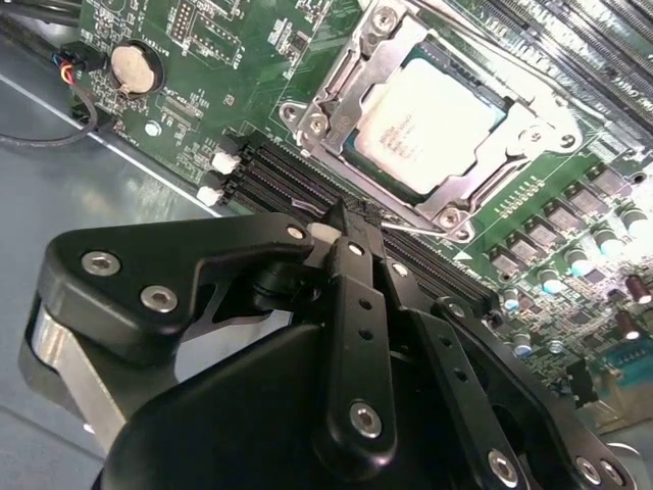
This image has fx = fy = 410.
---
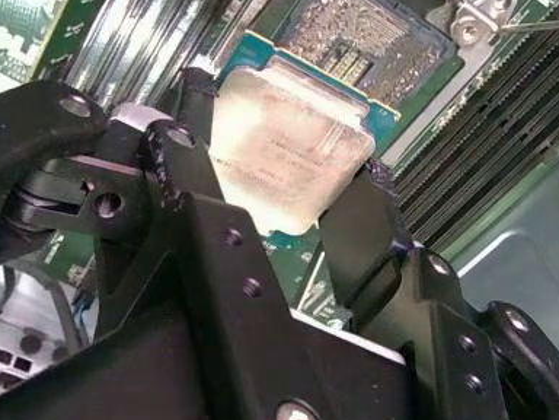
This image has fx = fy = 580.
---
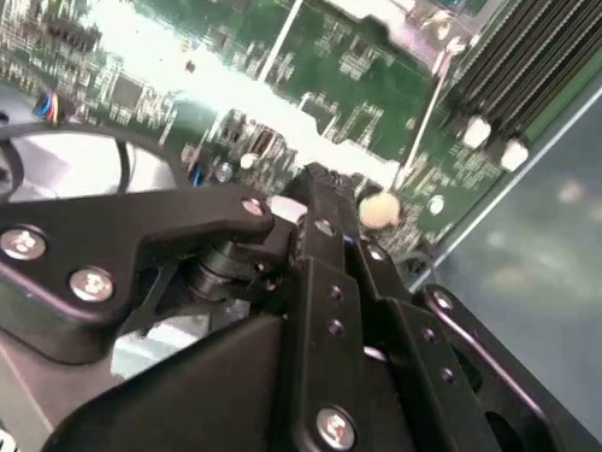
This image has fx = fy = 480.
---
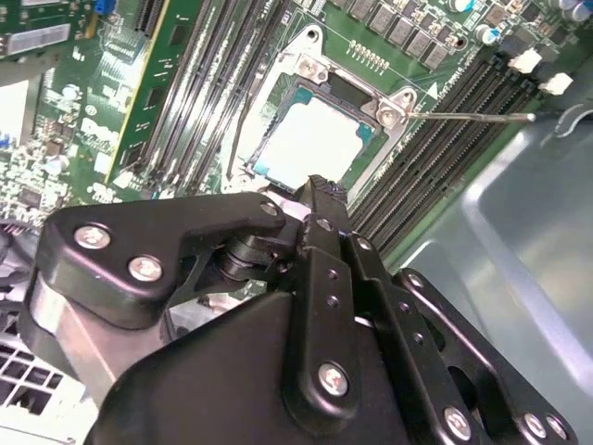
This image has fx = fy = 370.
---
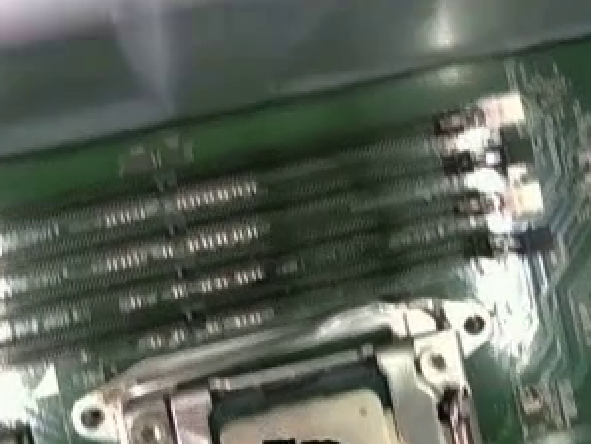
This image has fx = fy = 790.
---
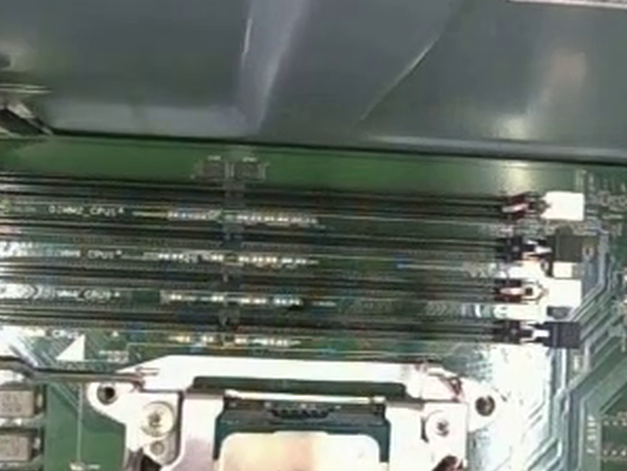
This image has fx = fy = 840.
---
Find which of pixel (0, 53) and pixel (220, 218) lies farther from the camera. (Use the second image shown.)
Measured from the camera, the farther of pixel (0, 53) and pixel (220, 218) is pixel (0, 53).

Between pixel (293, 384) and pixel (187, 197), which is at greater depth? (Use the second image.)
Of pixel (293, 384) and pixel (187, 197), the one with the larger depth is pixel (187, 197).

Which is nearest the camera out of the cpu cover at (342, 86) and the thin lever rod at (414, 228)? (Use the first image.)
For the cpu cover at (342, 86) versus the thin lever rod at (414, 228), closer to the camera is the cpu cover.

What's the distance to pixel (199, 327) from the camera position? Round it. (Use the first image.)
Measured from the camera, pixel (199, 327) is 9 cm away.

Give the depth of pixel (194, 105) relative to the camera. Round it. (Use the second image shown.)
The estimated depth of pixel (194, 105) from the camera is 13 cm.

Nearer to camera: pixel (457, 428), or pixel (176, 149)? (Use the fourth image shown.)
Between pixel (457, 428) and pixel (176, 149), the lens is nearest to pixel (457, 428).

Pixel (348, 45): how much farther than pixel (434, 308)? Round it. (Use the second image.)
Subtracting the depth of pixel (434, 308) from that of pixel (348, 45) gives 8 cm.

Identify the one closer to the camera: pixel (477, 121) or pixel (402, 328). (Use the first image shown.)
Comparing pixel (477, 121) with pixel (402, 328), the nearer to the camera is pixel (402, 328).

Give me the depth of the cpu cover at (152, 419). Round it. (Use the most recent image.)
By my estimate, the cpu cover at (152, 419) is 20 cm from the camera.

